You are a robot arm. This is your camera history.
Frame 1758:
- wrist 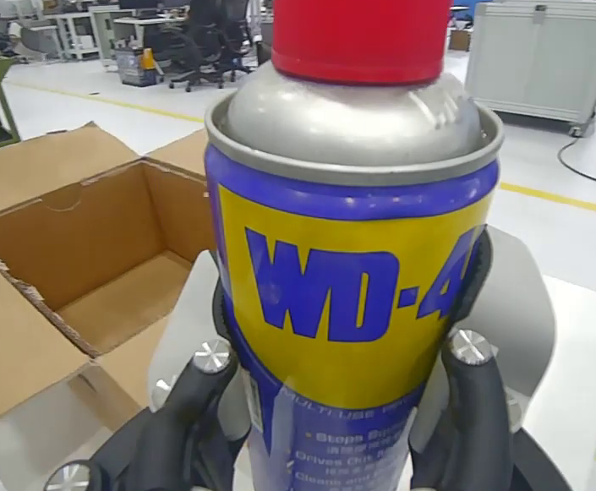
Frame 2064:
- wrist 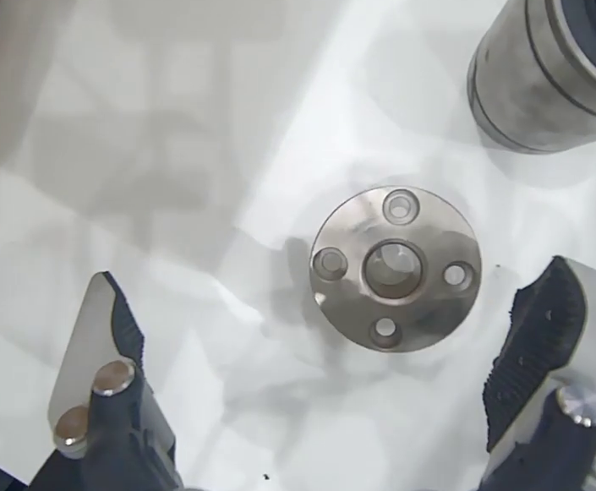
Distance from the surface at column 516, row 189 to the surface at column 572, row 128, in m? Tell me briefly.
Somewhere around 0.05 m.
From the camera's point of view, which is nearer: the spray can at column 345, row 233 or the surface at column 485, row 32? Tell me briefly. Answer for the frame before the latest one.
the spray can at column 345, row 233
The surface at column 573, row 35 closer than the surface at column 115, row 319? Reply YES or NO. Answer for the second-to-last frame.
NO
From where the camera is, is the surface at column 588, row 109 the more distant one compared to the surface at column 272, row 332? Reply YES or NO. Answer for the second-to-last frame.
YES
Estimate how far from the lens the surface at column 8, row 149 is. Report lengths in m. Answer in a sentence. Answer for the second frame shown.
It's about 0.18 m away.
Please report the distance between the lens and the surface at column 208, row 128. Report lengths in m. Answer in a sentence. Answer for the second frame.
Its depth is about 0.16 m.
